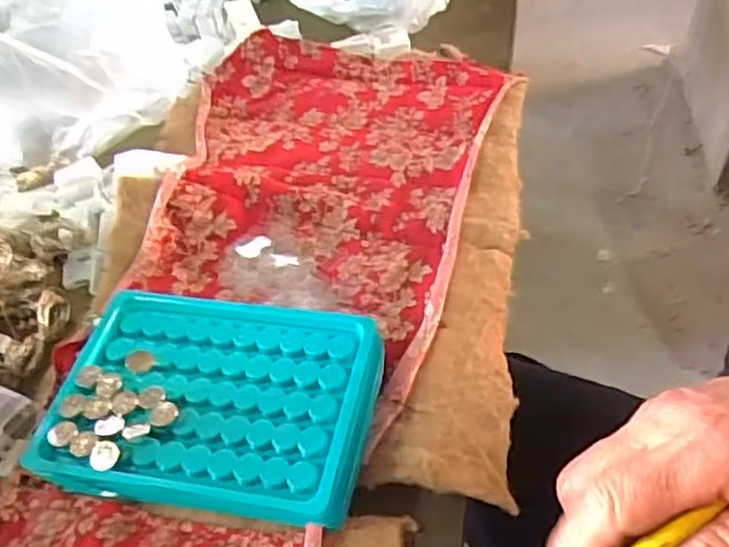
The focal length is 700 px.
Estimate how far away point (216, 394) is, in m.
0.306
